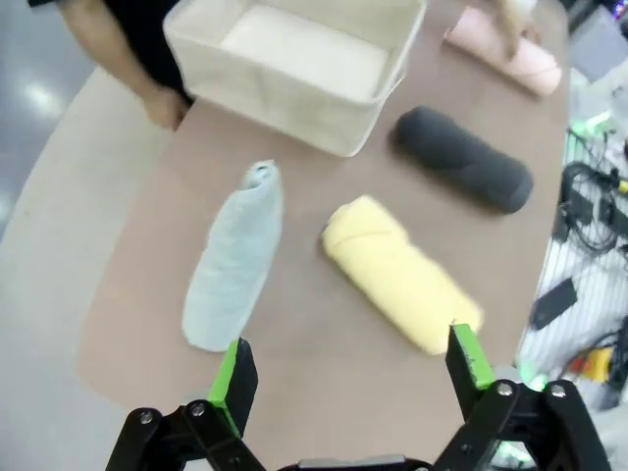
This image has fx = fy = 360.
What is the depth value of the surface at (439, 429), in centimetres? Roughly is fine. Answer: 44
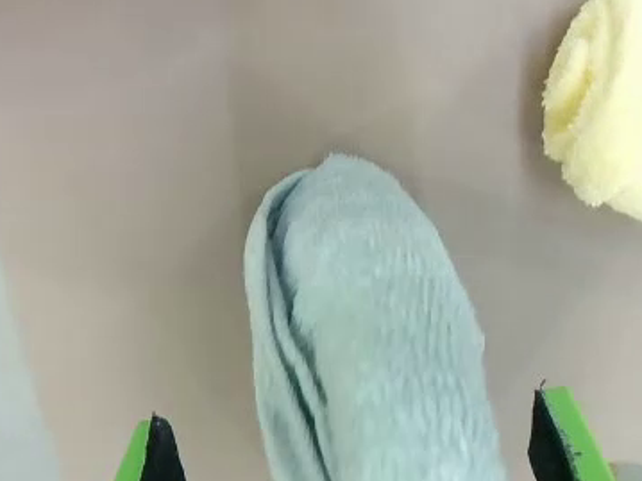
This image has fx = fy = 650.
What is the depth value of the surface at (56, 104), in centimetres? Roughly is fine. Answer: 26
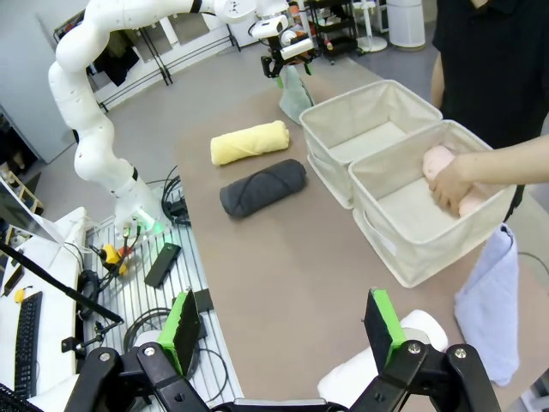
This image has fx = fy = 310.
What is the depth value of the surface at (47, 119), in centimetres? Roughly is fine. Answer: 326
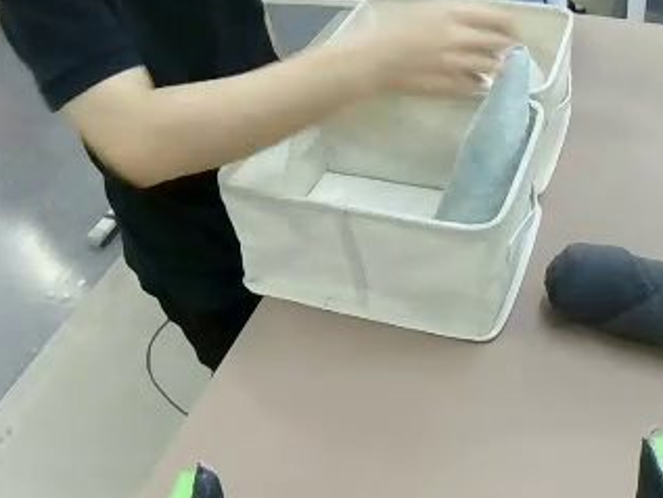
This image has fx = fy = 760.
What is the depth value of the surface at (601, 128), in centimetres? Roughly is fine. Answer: 94
